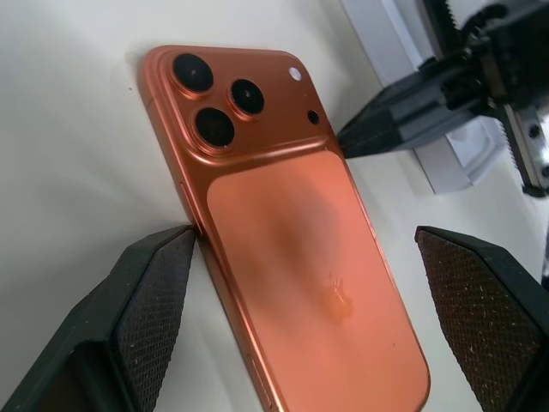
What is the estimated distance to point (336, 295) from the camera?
120mm

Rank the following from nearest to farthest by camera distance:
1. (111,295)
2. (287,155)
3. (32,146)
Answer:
(111,295)
(32,146)
(287,155)

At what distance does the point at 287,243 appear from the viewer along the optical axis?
0.368 ft

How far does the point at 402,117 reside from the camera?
0.136 meters

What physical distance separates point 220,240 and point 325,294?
4.3cm

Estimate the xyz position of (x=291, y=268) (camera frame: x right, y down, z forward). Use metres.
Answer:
(0.005, 0.020, 0.110)

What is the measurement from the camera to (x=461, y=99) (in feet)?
0.453

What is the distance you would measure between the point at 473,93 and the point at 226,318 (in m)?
0.131

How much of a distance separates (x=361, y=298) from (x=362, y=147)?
0.062 meters

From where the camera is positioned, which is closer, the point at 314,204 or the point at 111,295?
the point at 111,295

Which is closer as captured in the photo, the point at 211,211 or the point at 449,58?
the point at 211,211

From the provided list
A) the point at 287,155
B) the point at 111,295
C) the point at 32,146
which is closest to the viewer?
the point at 111,295

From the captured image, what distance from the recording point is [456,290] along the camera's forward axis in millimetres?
81

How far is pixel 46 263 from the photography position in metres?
0.080

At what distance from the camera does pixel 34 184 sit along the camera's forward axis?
8.3 centimetres

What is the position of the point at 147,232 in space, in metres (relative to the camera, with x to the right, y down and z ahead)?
(-0.037, 0.007, 0.097)

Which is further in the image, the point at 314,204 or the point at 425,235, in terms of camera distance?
the point at 314,204

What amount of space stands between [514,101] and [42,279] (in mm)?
167

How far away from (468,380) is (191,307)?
72 millimetres

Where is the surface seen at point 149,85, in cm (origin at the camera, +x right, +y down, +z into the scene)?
(-3.7, -3.6, 10.0)

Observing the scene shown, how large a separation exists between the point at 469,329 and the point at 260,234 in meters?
0.060

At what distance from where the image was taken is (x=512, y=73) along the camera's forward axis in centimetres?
12.5

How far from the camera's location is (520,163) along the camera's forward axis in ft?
0.478
